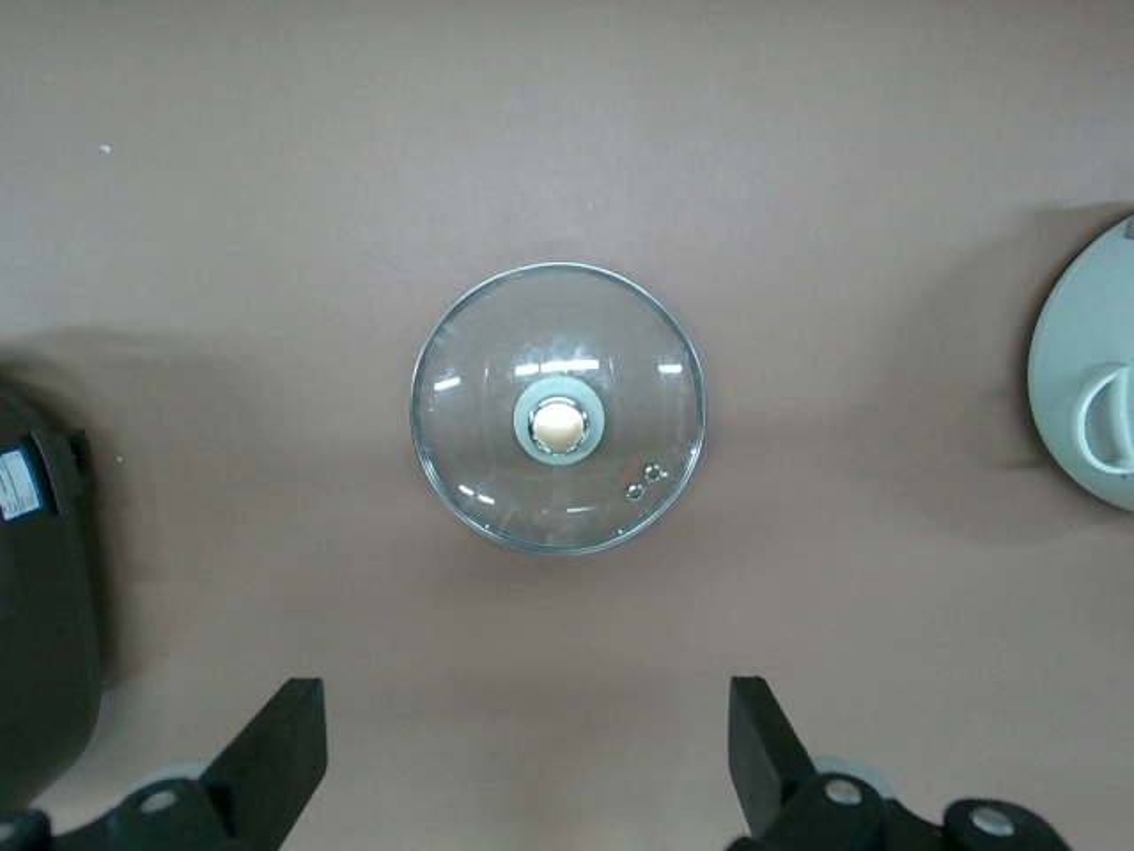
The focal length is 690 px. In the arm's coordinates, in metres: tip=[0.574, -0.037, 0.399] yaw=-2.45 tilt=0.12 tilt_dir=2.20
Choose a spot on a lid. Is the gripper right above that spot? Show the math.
Lid: at (557, 415)
Going straight down, the gripper lands at: (562, 412)
Error right in the picture ≈ -0.004 m
Error up in the picture ≈ -0.003 m
Picture right, in the arm's axes = (cos(yaw), sin(yaw)) = (cos(-2.45), sin(-2.45)) = (-0.770, -0.638)
Picture up, in the arm's axes = (-sin(yaw), cos(yaw)) = (0.638, -0.770)
Move = error right × picture right + error up × picture up = -0.004 × (-0.770, -0.638) + (-0.003) × (0.638, -0.770) = (0.001, 0.005) m
New position = tip + move = (0.574, -0.037) + (0.001, 0.005) = (0.575, -0.032) m
Distance to move = √(0.001² + 0.005²) = 0.005 m
Lined up (within 0.02 m)? 0.005 < 0.02, so yes
